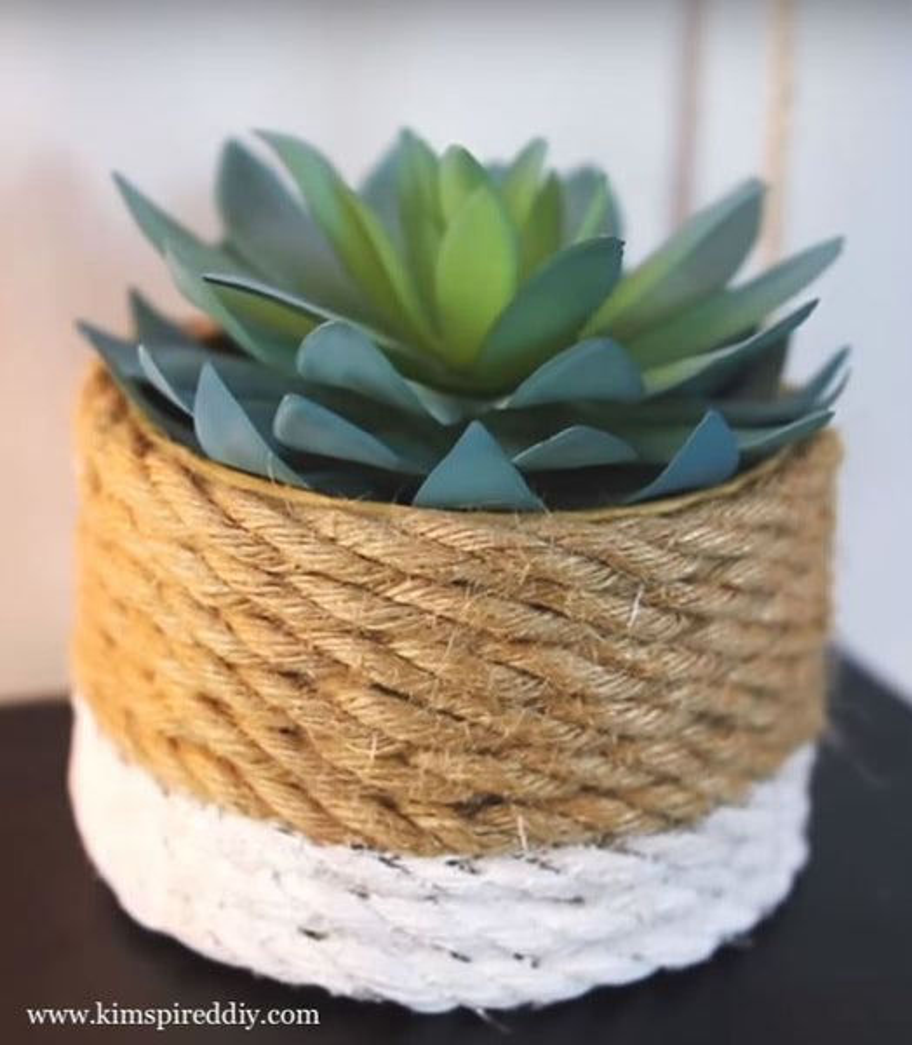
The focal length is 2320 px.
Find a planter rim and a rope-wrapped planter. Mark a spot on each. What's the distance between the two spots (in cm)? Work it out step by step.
Planter rim: pixel (441, 512), depth ≈ 35.1 cm
Rope-wrapped planter: pixel (442, 718), depth ≈ 35.7 cm
Gap in the image plane ≈ 3.2 cm
Depth gap = 35.7 − 35.1 = 0.6 cm
Total distance = √(gap in the image plane² + depth gap²) = √(3.2² + 0.6²) = 3.3 cm
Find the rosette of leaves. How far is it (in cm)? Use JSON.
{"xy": [465, 337], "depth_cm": 38.8}
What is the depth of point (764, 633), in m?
0.382
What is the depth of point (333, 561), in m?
0.350
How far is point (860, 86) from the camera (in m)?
0.503
